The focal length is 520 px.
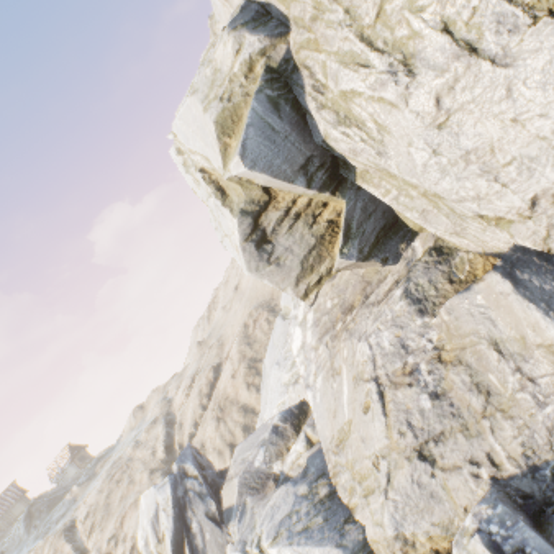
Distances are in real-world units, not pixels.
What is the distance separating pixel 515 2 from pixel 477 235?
5658 millimetres

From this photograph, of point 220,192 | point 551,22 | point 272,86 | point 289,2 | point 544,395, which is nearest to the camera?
point 551,22

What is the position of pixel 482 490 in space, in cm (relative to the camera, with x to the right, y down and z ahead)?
(469, 479, 1172)

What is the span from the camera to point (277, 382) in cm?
2614

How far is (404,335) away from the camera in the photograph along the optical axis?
14.4 metres

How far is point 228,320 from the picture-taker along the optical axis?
52961 mm

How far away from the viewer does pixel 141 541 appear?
2352 cm

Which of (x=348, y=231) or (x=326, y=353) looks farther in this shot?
(x=326, y=353)

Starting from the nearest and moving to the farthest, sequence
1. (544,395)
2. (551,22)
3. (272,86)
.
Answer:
(551,22)
(544,395)
(272,86)

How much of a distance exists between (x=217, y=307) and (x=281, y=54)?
56.8 metres

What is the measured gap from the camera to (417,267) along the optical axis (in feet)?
47.9

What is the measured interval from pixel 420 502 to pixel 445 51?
34.7 ft

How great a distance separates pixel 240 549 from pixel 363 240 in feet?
32.7

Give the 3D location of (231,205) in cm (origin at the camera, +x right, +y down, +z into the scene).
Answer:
(-147, -254, 1839)

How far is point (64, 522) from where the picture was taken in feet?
171

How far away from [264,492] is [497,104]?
49.0ft

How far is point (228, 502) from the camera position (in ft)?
66.2

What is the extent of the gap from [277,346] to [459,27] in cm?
2187

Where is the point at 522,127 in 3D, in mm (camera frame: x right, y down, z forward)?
(5012, -3075, 9971)

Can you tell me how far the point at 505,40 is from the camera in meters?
9.24

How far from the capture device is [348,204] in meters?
15.6

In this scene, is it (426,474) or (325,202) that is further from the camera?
(325,202)
